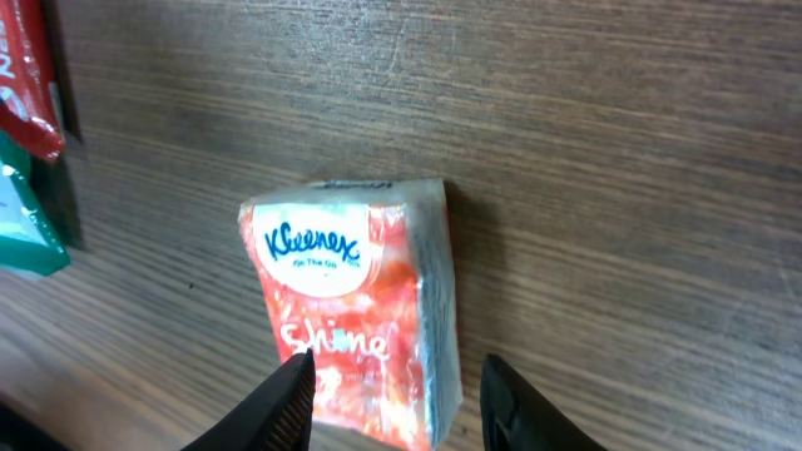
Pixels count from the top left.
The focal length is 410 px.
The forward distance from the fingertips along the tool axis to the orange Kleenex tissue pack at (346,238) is 16mm.
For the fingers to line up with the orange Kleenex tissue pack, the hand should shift 12mm to the left.
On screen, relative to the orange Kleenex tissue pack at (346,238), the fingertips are lower.
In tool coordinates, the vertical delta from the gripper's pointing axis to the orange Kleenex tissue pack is 27mm up.
